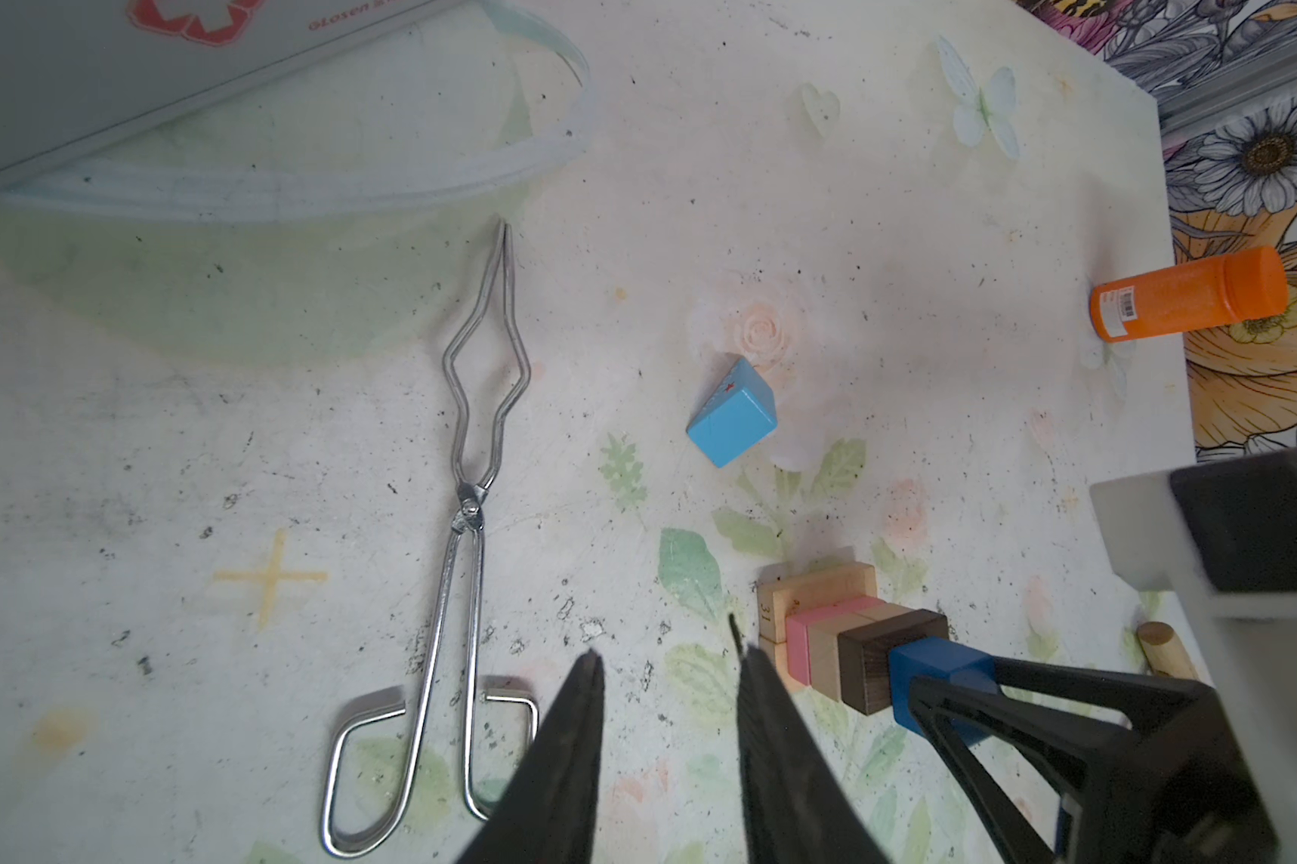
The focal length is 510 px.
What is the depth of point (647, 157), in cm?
27.3
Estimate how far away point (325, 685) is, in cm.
18.9
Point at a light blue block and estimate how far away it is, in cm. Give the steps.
Position in the image: (734, 418)
Endpoints: (713, 393), (757, 441)
Span in pixels = √((757 − 713)² + (441 − 393)²) = 65 px
Physical span ≈ 3.2 cm
Distance from the camera = focal length × physical span / span in pixels = 510 × 3.2 / 65 = 25.1 cm
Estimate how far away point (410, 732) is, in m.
0.198
